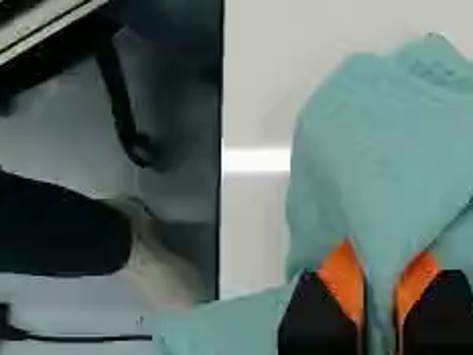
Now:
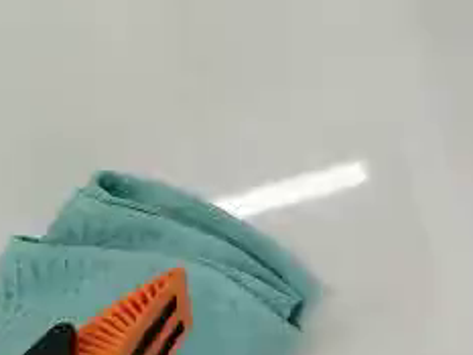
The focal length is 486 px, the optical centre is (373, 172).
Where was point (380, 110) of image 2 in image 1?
out of view
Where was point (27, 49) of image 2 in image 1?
out of view
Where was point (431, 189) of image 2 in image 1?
out of view
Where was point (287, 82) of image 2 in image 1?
out of view
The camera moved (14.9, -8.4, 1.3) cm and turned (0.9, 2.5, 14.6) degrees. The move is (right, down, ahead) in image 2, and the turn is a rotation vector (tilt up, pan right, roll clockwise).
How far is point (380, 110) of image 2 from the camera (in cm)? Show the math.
Match in image 1: out of view, so can't triangulate
Depth by eye ≈ 27.7 cm
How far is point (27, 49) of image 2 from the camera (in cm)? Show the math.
Match in image 1: out of view, so can't triangulate
Depth by eye ≈ 28.9 cm
